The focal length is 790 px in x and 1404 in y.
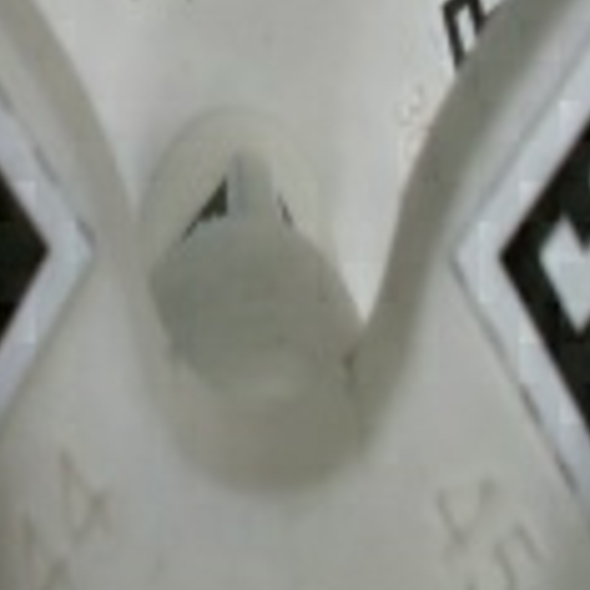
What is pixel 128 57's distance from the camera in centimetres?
13.7

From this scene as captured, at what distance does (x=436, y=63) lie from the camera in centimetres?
14.3

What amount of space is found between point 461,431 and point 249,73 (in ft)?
0.289

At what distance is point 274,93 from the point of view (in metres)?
0.141

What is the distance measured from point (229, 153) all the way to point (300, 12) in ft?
0.061

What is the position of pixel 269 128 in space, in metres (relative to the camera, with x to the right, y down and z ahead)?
(-0.004, -0.017, 0.140)

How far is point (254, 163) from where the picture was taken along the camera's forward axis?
5.31 inches

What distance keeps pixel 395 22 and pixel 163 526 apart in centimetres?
9.4

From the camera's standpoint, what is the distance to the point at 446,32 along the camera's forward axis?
14.3 centimetres

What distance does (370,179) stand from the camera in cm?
14.5

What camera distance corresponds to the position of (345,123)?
14.3 centimetres

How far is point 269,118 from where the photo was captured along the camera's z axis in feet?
0.464

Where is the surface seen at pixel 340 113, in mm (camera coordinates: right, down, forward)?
(8, -18, 143)

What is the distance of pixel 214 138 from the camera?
0.137m

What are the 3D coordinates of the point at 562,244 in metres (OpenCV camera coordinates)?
(0.018, -0.002, 0.056)
